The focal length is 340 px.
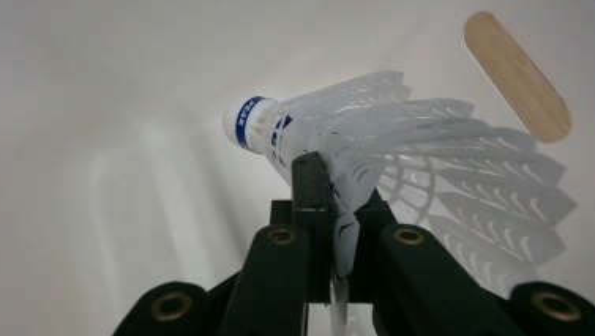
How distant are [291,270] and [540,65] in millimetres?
177

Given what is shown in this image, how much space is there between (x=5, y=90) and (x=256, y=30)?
12.7 cm

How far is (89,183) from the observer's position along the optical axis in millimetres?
210

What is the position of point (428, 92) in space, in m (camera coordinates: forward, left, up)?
(0.239, -0.092, 0.053)

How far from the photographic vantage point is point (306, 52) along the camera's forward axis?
0.778 feet

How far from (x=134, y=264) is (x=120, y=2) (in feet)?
0.460

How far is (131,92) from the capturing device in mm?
201

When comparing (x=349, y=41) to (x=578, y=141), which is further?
(x=349, y=41)

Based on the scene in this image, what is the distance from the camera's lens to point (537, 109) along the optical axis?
6.96 inches

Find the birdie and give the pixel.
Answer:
[357,150]

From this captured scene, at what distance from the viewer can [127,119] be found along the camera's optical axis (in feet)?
0.707

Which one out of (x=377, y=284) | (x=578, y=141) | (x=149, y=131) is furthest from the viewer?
(x=149, y=131)

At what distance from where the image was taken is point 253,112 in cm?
13.1

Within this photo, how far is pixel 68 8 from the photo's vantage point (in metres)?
0.145

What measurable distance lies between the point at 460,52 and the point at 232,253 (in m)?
0.186

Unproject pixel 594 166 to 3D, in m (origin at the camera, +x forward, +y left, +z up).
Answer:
(0.158, -0.137, 0.001)

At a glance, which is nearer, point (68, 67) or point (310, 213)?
point (310, 213)

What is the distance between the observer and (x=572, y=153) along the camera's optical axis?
6.56 inches
